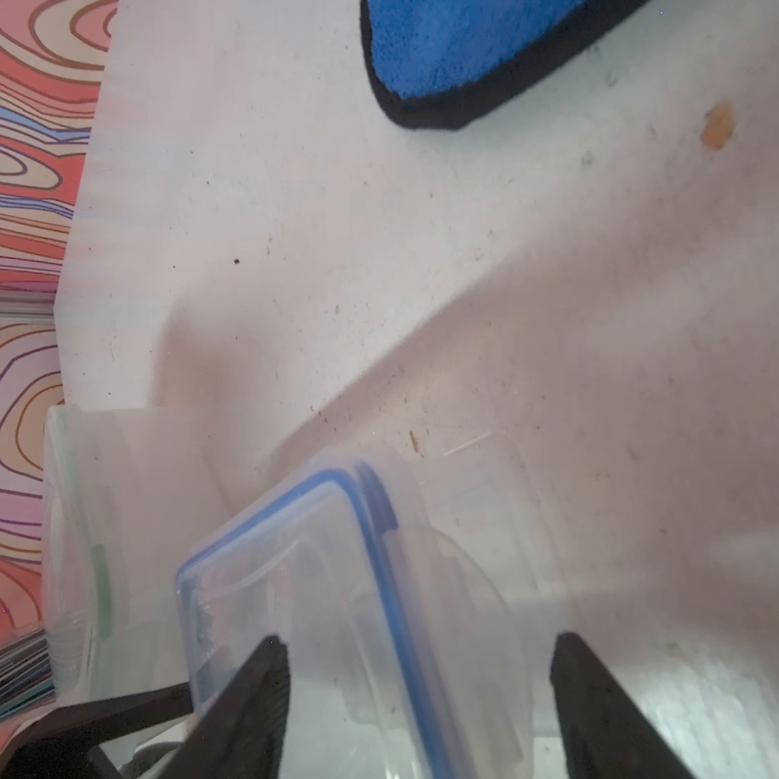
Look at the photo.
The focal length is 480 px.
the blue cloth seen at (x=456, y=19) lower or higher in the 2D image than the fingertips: higher
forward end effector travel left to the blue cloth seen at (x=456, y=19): 9.5 centimetres
